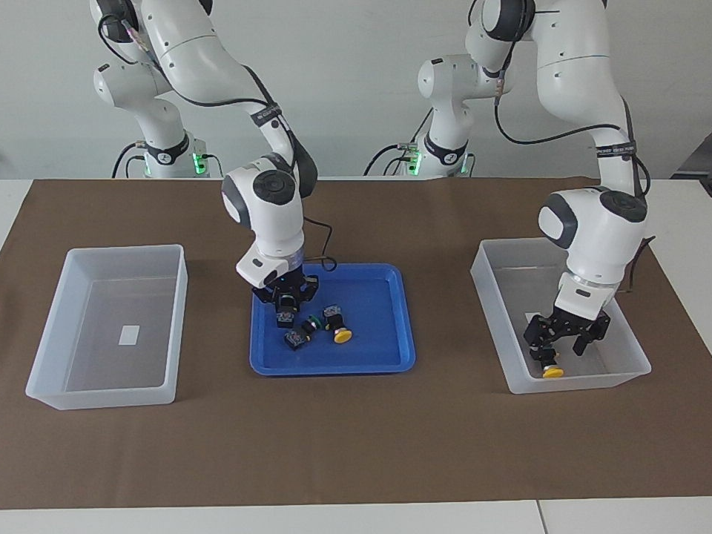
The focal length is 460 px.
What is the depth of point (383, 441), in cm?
84.4
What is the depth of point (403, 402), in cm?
88.9
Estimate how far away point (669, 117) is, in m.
1.91
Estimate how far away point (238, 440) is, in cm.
84.1
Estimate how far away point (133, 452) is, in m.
0.82
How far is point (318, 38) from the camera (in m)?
1.57
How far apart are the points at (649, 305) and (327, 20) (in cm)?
125.5
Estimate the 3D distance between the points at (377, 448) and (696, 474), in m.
0.58
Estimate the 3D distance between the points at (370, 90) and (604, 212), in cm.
122.2
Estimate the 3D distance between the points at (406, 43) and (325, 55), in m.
0.29
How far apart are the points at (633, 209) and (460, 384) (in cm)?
43.7
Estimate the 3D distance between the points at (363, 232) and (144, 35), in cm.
63.4
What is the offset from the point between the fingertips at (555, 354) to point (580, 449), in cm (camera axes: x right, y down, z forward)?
1.7, 16.5, -5.6
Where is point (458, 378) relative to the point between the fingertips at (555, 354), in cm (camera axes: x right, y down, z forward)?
-18.6, 5.1, 1.6
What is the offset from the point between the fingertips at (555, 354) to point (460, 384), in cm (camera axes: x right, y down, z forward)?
-18.5, 6.2, 1.0
